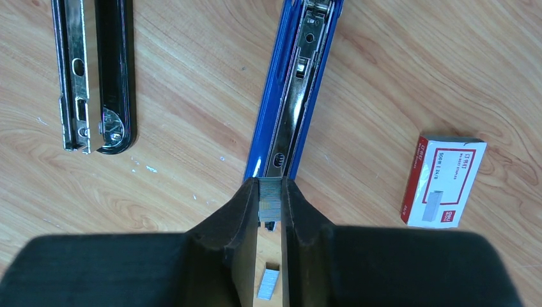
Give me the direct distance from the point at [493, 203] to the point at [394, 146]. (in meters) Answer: I get 0.099 m.
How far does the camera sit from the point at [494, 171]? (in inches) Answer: Somewhere near 7.9 in.
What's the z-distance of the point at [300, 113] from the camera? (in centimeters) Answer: 15.5 cm or so.
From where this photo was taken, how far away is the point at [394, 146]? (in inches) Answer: Approximately 7.7 in.
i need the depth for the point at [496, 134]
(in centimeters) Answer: Looks like 19.0 cm.
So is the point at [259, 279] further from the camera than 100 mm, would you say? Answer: yes
